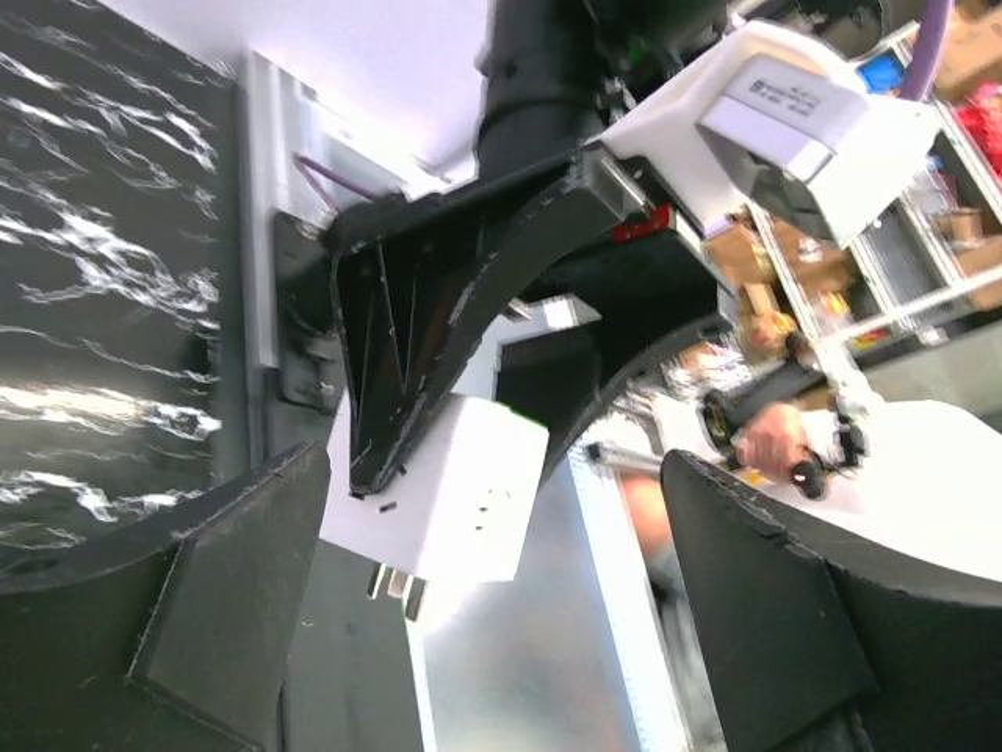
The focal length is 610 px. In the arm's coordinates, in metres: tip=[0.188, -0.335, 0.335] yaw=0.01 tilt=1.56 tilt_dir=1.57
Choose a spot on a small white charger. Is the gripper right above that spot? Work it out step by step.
Small white charger: at (450, 520)
Where the gripper would land: (35, 677)
Gap right in the image ≈ 0.027 m
Gap up in the image ≈ 0.009 m
Image right, in the arm's axes = (cos(yaw), sin(yaw)) = (cos(0.01), sin(0.01)) = (1.000, 0.010)
Image up, in the arm's axes = (-sin(yaw), cos(yaw)) = (-0.010, 1.000)
Move = gap right × image right + gap up × image up = 0.027 × (1.000, 0.010) + 0.009 × (-0.010, 1.000) = (0.027, 0.009) m
New position = tip + move = (0.188, -0.335) + (0.027, 0.009) = (0.215, -0.326) m
Length of the move = √(0.027² + 0.009²) = 0.028 m
Lined up (within 0.02 m)? 0.028 ≥ 0.02, so no
